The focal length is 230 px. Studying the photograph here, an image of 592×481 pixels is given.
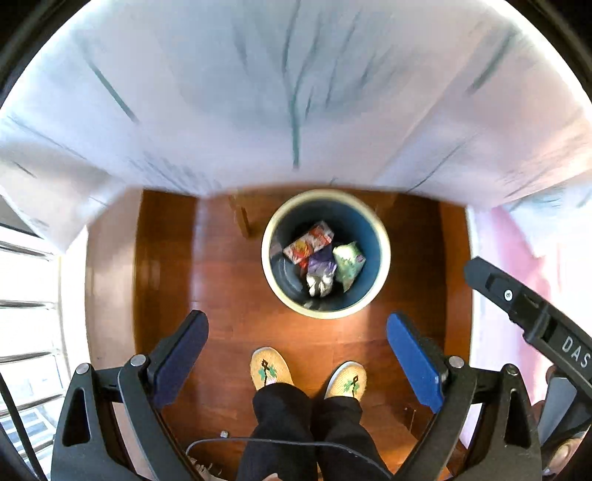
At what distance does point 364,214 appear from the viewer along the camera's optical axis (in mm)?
435

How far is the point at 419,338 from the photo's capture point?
81mm

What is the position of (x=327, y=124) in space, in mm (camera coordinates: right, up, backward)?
(21, 82, -131)

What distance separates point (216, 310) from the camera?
64.3 centimetres

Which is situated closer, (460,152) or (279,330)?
(460,152)

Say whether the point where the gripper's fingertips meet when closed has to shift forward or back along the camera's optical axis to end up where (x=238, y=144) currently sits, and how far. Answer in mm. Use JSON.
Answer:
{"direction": "forward", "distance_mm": 22}

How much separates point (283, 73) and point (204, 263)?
0.651m

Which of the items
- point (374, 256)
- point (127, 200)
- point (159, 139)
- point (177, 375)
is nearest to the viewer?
point (177, 375)

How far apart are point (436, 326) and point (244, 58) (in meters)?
0.808

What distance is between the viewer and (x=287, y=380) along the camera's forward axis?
0.580 meters

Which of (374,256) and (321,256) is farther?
(321,256)

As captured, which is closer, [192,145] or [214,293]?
[192,145]

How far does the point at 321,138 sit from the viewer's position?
148mm

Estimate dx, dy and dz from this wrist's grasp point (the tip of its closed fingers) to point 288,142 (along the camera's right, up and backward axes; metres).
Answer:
(-0.005, 0.113, -0.023)

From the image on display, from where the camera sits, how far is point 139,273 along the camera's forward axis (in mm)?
607

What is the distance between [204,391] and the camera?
0.605 meters

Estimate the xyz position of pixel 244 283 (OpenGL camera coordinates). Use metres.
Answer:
(-0.147, -0.098, -0.654)

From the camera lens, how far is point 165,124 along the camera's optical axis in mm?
114

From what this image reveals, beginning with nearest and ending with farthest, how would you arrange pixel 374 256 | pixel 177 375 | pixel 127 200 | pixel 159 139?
pixel 177 375 → pixel 159 139 → pixel 374 256 → pixel 127 200

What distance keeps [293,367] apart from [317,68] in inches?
27.03

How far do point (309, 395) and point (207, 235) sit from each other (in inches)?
23.35

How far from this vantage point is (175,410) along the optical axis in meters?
0.588

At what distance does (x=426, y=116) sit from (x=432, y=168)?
8.1 cm

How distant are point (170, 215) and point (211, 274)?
0.847 feet

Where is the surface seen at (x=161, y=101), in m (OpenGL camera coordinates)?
(-0.076, 0.085, -0.092)

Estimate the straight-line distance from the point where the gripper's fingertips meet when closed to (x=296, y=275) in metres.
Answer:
0.472

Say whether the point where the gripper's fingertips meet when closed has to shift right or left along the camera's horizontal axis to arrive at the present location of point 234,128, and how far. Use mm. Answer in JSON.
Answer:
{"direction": "left", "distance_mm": 39}
